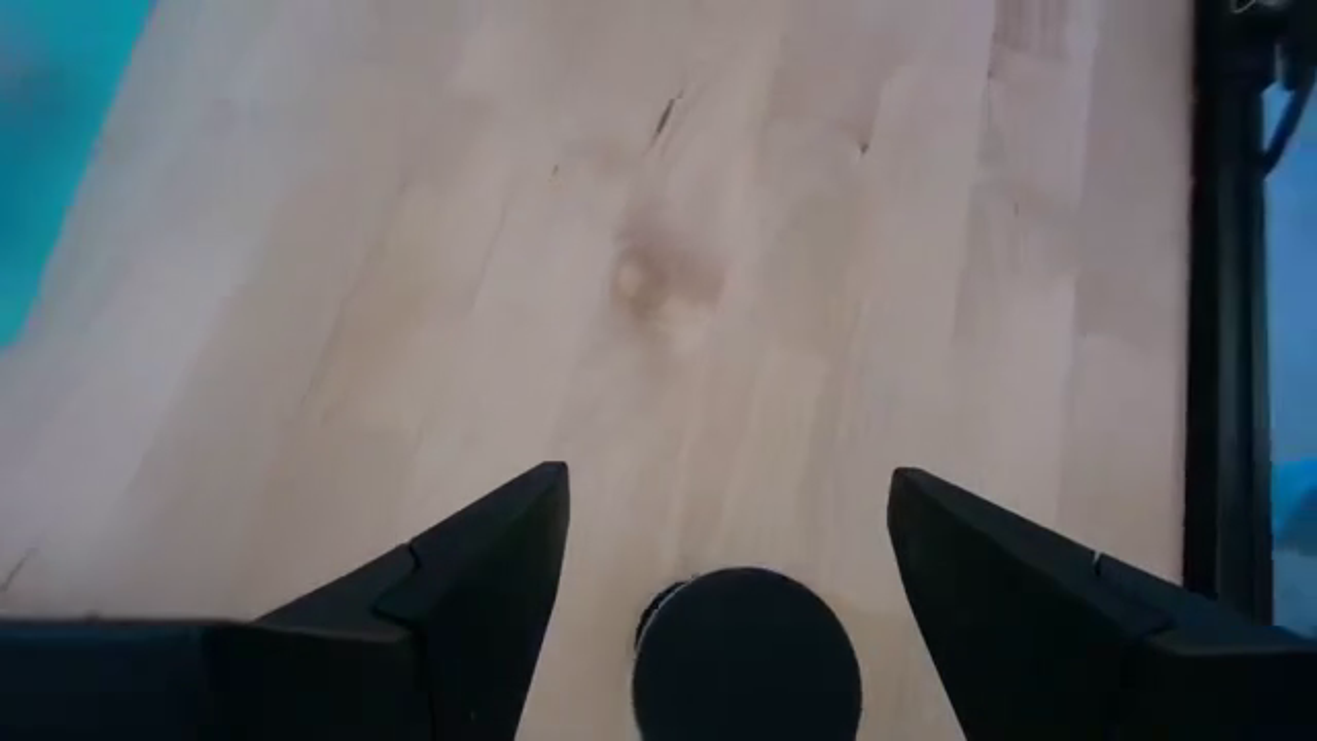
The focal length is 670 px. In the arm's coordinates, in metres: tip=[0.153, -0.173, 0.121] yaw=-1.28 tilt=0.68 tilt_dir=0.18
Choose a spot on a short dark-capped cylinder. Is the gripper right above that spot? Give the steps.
Short dark-capped cylinder: at (741, 653)
Where the gripper would land: (663, 554)
Error right in the image ≈ 0.008 m
Error up in the image ≈ -0.026 m
Image right, in the arm's axes = (cos(yaw), sin(yaw)) = (cos(-1.28), sin(-1.28)) = (0.287, -0.958)
Image up, in the arm's axes = (-sin(yaw), cos(yaw)) = (0.958, 0.287)
Move = error right × image right + error up × image up = 0.008 × (0.287, -0.958) + (-0.026) × (0.958, 0.287) = (-0.023, -0.015) m
New position = tip + move = (0.153, -0.173) + (-0.023, -0.015) = (0.130, -0.188) m
Length of the move = √((-0.023)² + (-0.015)²) = 0.027 m
Lined up (within 0.02 m)? 0.027 ≥ 0.02, so no
